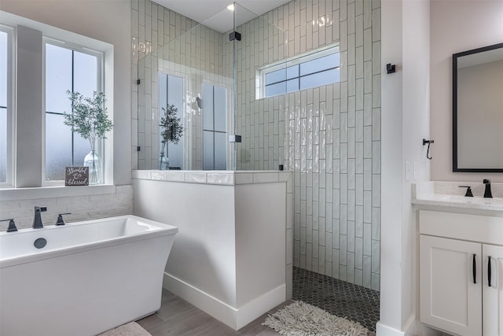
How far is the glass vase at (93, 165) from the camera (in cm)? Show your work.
Edges: (91, 150), (95, 184)
Real size ~ 34.3 cm
Size in pixels = sqrt((95 - 91)**2 + (184 - 150)**2) = 34 px
Focal length ~ 280 px
Distance from the camera = focal length * real size / size in pixels = 280 * 34.3 / 34 = 282.5 cm
